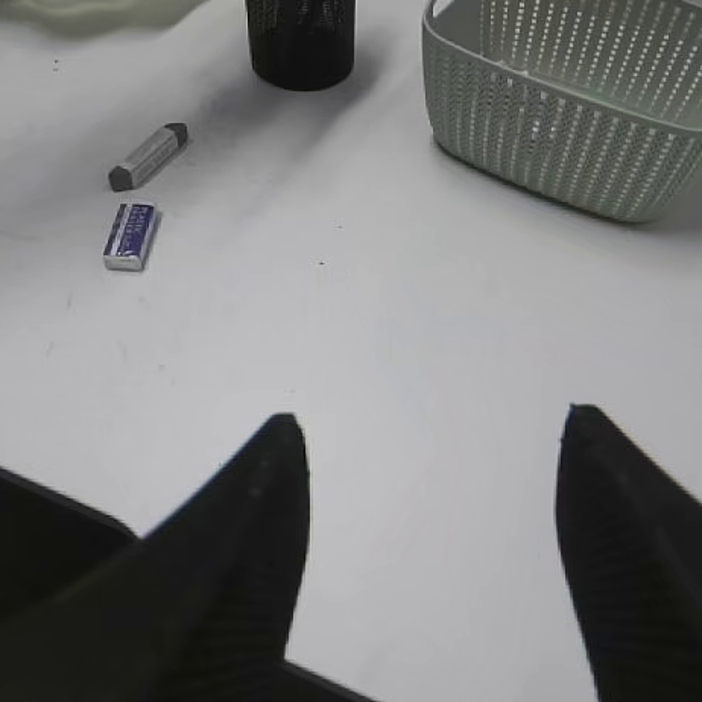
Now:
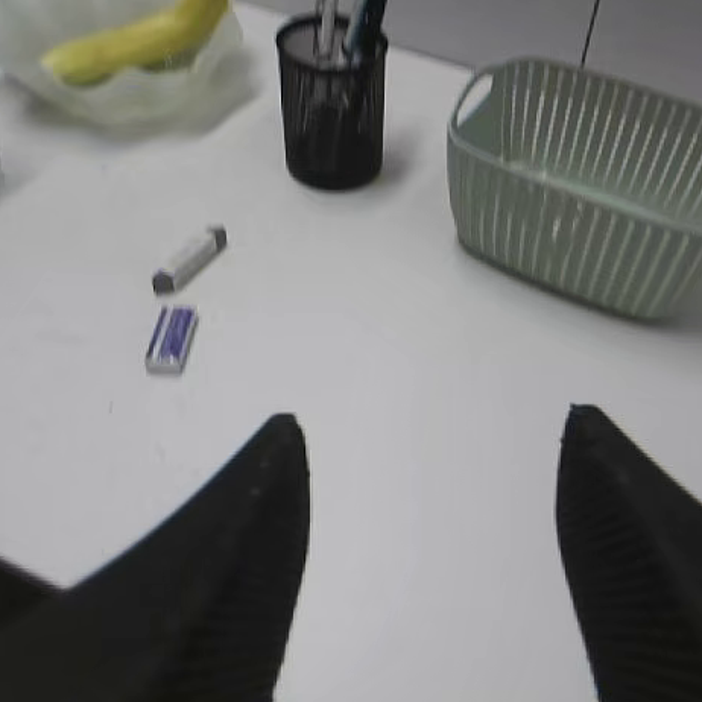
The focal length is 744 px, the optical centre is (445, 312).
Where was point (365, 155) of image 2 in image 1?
[336, 53]
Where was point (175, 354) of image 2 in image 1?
[135, 252]
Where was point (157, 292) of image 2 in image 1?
[114, 188]
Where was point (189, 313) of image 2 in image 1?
[149, 210]
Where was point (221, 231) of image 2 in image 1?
[181, 128]
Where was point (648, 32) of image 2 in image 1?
out of view
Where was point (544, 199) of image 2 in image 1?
[524, 98]
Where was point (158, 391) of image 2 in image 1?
[118, 290]
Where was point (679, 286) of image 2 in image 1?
[663, 187]
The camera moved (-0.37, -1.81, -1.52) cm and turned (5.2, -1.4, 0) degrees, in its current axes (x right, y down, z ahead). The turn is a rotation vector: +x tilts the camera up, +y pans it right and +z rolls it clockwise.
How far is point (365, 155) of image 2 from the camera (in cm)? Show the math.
In image 1: (336, 53)
Lens distortion: small
Without the rotation = (336, 53) rotated by (-5.2, 1.4, 0) degrees = (357, 127)
Shift in y = 127 − 155 = -28 px
Pixels from centre = 127 − 312 = -185 px
Depth = (focal length × move down − pixels from centre × move ahead) / shift = (744 × (-1.81) − (-185) × (-1.52)) / (-28) = (-1346.64 − 281.2) / (-28) = -1627.84 / (-28) = 58.1 cm
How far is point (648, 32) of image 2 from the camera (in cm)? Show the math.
In image 1: out of view, so can't triangulate
Depth ≈ 64.5 cm
